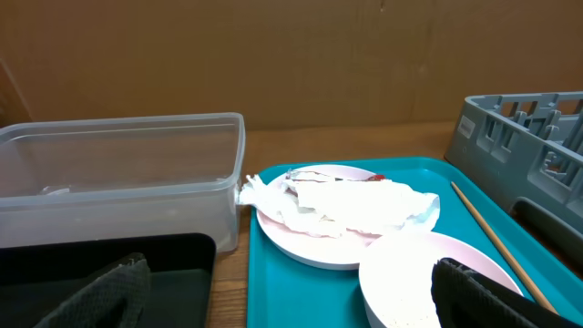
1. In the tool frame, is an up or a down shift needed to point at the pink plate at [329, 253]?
Down.
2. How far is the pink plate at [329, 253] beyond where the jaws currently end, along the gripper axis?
0.164 meters.
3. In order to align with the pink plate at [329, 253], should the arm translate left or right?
Right.
